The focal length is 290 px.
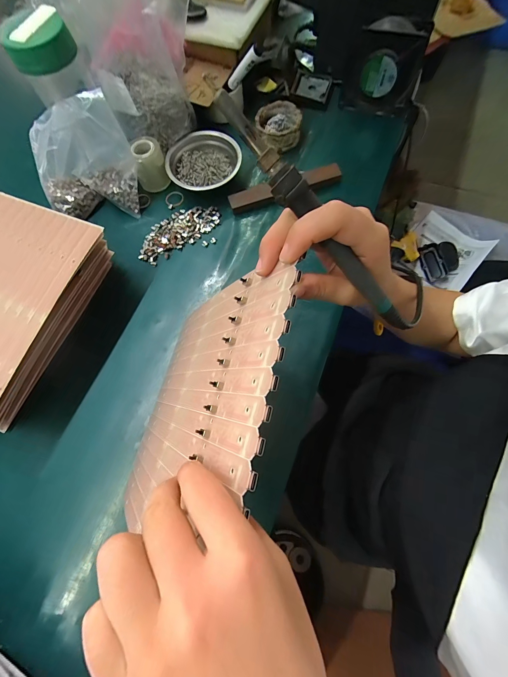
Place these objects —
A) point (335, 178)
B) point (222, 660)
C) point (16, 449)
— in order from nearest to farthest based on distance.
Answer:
point (222, 660) → point (16, 449) → point (335, 178)

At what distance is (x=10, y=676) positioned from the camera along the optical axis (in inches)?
11.92

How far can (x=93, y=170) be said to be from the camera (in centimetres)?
50.0

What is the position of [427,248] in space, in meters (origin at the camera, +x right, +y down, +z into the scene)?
(0.505, -0.262, 0.830)

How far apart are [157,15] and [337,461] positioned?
68.8cm

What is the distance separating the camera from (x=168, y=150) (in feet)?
1.736

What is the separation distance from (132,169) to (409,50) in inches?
18.79

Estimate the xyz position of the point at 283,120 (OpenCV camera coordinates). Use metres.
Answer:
(0.056, -0.405, 0.531)

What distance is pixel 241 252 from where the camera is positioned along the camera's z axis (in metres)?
0.474

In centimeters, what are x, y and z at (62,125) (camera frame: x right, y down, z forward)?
(-28.2, -31.3, 42.0)

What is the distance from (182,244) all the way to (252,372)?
374 millimetres

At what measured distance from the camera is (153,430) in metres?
0.331

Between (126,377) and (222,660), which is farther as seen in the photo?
(126,377)

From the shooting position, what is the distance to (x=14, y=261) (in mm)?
366

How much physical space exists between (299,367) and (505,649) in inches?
11.08

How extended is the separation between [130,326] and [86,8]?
1.428 ft

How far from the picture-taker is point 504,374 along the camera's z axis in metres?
0.235

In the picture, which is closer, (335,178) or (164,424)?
(164,424)

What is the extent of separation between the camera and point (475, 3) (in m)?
0.550

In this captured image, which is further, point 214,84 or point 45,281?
point 214,84

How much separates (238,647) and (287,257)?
0.594ft

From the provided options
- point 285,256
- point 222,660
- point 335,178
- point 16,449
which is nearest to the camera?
point 222,660

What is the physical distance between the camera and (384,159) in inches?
26.70
